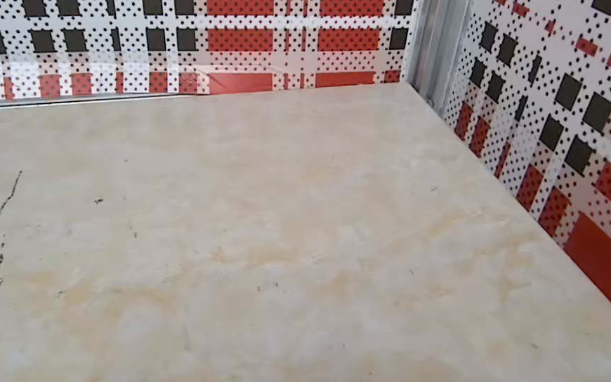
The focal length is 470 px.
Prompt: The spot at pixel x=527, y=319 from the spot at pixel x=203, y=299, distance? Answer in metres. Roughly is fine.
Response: The direct distance between the spot at pixel x=527, y=319 and the spot at pixel x=203, y=299 works out to 0.18 m.

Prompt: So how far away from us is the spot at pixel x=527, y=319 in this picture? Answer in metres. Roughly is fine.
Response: As far as I can tell, the spot at pixel x=527, y=319 is 0.28 m from the camera.

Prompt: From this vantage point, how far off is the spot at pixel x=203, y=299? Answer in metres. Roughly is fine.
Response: The scene depth at the spot at pixel x=203, y=299 is 0.26 m.

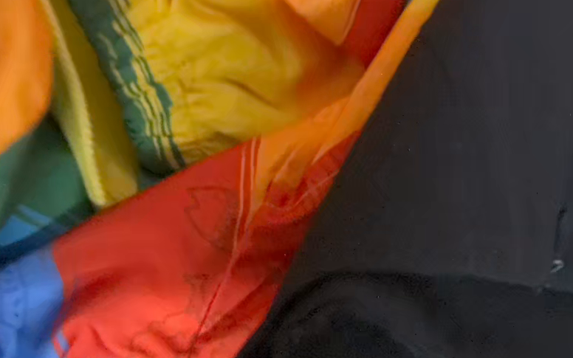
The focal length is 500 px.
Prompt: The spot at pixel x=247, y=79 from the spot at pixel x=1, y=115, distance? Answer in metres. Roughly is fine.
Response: The direct distance between the spot at pixel x=247, y=79 and the spot at pixel x=1, y=115 works out to 0.08 m.

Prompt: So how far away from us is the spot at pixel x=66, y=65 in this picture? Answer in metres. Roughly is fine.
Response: As far as I can tell, the spot at pixel x=66, y=65 is 0.13 m from the camera.

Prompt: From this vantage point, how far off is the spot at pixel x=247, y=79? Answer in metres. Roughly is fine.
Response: The scene depth at the spot at pixel x=247, y=79 is 0.16 m.

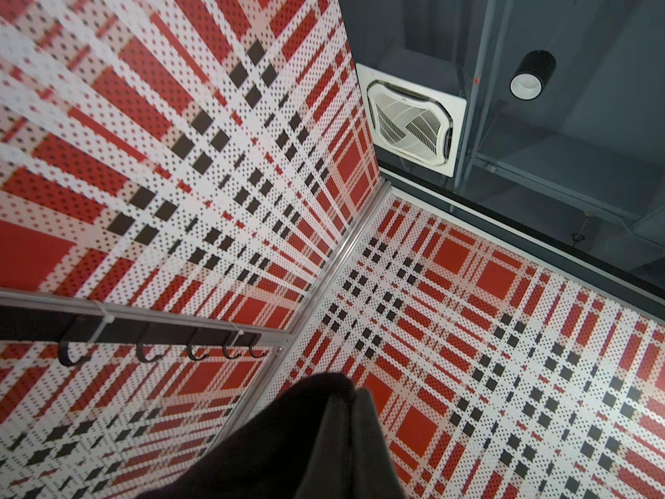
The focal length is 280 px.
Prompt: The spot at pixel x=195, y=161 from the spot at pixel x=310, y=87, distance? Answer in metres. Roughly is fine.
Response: The direct distance between the spot at pixel x=195, y=161 and the spot at pixel x=310, y=87 works out to 0.20 m.

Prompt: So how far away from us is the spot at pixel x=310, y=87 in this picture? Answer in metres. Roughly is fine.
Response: As far as I can tell, the spot at pixel x=310, y=87 is 0.43 m from the camera.

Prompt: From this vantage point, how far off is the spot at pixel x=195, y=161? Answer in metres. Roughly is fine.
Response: The scene depth at the spot at pixel x=195, y=161 is 0.34 m.

